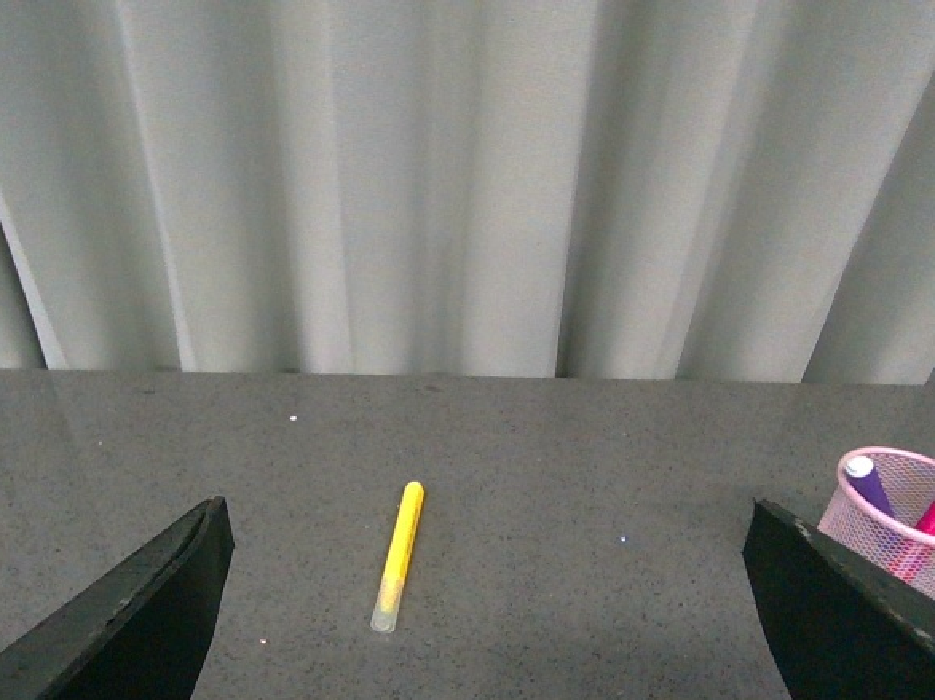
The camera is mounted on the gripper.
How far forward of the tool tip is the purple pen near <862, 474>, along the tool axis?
24.5 cm

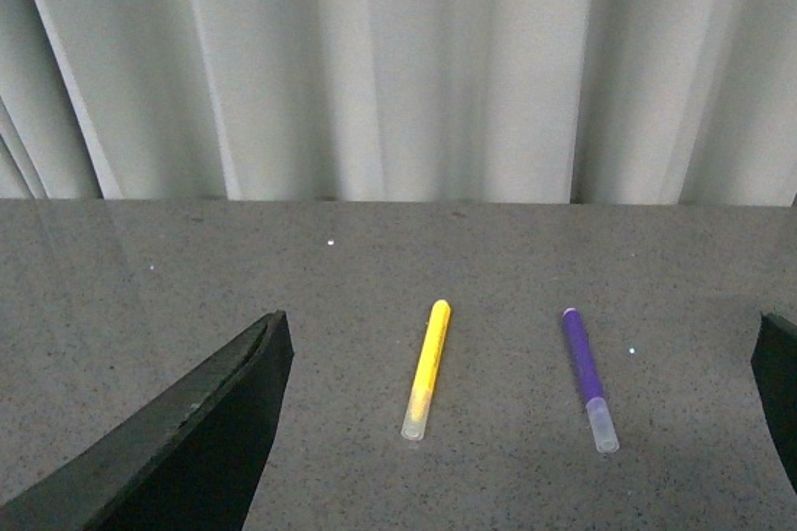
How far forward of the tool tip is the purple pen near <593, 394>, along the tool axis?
22.1 cm

